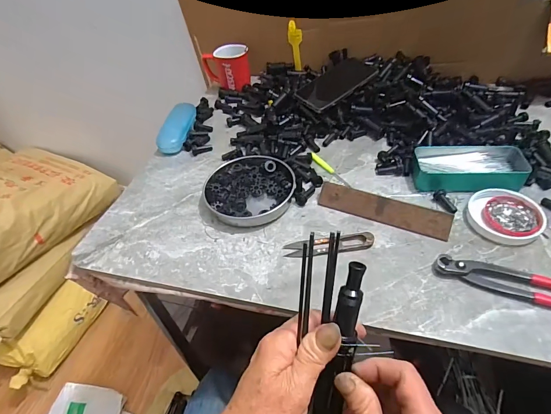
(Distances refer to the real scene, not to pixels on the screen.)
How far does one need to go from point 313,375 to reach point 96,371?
1213 millimetres

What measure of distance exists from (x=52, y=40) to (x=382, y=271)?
5.539ft

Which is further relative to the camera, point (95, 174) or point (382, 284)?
point (95, 174)

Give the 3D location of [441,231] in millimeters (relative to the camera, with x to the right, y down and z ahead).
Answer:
(219, 33, 444)

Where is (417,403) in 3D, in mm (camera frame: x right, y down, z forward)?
(97, 134, 229)

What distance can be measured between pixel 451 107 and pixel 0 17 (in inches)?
62.36

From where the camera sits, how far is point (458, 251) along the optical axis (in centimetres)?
43.8

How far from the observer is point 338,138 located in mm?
642

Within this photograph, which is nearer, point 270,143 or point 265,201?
point 265,201

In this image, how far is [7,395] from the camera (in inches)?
44.06

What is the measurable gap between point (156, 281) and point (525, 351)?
42.7cm

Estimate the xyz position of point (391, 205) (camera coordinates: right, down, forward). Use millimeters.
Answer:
(164, -2, 472)

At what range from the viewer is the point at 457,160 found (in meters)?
0.542

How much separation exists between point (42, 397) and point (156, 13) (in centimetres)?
171.9

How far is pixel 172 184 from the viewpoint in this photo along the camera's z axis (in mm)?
582

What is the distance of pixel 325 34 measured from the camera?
0.758 metres

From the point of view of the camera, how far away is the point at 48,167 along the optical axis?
1221 mm

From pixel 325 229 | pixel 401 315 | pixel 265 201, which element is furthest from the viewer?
pixel 265 201

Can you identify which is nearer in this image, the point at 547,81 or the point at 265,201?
the point at 265,201

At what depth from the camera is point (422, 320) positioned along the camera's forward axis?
14.65 inches

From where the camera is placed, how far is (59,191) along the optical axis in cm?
114.5

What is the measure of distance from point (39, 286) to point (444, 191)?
1.196 metres

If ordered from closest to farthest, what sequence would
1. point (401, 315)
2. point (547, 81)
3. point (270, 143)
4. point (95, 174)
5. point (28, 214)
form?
1. point (401, 315)
2. point (270, 143)
3. point (547, 81)
4. point (28, 214)
5. point (95, 174)
